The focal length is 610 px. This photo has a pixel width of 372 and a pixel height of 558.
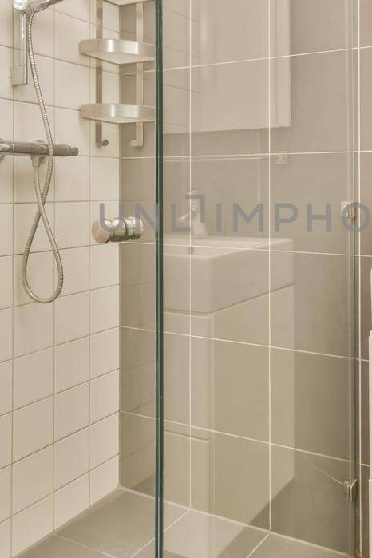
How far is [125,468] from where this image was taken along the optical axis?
0.99 meters

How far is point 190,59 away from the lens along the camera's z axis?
3.00 ft

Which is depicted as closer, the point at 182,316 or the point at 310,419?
the point at 182,316

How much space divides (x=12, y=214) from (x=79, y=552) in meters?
0.59

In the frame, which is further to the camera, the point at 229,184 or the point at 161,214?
the point at 229,184

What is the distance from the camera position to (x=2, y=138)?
3.74 feet

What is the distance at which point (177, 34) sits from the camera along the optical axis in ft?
2.86

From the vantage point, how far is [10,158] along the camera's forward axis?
44.7 inches

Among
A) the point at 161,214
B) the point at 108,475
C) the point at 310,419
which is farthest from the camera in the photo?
the point at 310,419

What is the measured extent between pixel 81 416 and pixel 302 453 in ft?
1.87

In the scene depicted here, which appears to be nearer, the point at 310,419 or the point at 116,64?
the point at 116,64

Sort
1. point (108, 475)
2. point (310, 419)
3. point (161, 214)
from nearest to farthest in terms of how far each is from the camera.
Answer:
point (161, 214) < point (108, 475) < point (310, 419)

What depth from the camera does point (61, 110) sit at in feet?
3.43

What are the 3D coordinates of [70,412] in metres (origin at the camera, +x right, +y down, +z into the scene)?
(-0.19, 0.22, 1.13)

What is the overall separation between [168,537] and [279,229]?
0.62 meters

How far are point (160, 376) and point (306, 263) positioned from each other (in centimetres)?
61

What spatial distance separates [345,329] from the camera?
5.38ft

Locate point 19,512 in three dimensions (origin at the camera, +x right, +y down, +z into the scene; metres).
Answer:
(-0.29, 0.41, 1.23)

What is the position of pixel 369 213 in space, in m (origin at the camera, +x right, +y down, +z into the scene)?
(0.50, -0.18, 1.63)

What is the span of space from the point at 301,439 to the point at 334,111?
2.63ft

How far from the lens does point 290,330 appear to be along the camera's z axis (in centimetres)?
136

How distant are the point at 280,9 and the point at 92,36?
1.59 feet

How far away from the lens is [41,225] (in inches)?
43.4
